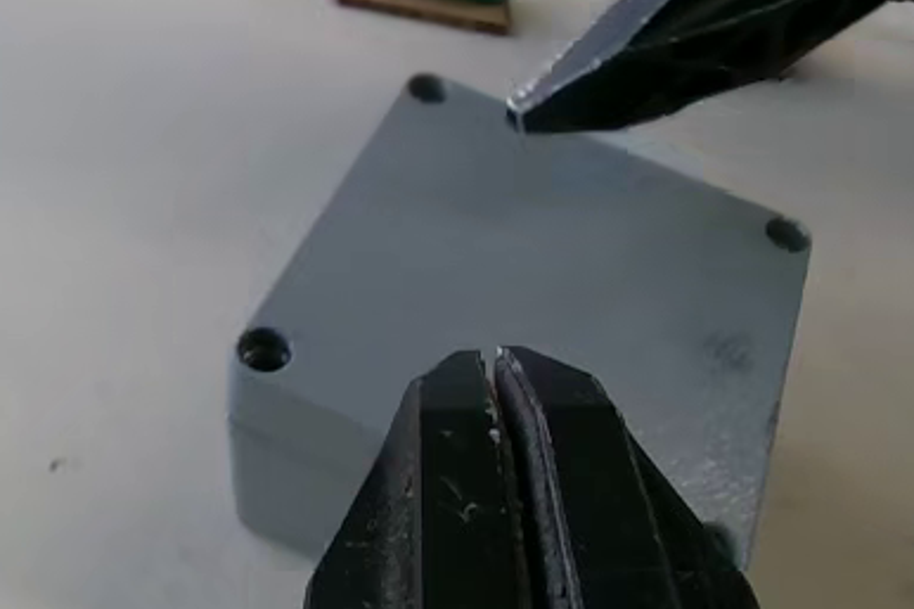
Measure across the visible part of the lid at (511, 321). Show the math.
True span ≈ 7.5 cm
Opposite edges: (304, 243), (772, 419)
Apparent span = √((772 - 304)² + (419 - 243)²) = 500 px
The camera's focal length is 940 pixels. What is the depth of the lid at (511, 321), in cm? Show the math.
Distance = focal length × true span / apparent span = 940 × 7.5 / 500 = 14.1 cm
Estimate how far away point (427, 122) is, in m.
0.16
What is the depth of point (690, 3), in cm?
13.3
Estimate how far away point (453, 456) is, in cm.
7.1
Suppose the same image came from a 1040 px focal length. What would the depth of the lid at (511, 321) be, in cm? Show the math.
Distance = focal length × true span / apparent span = 1040 × 7.5 / 500 = 15.6 cm
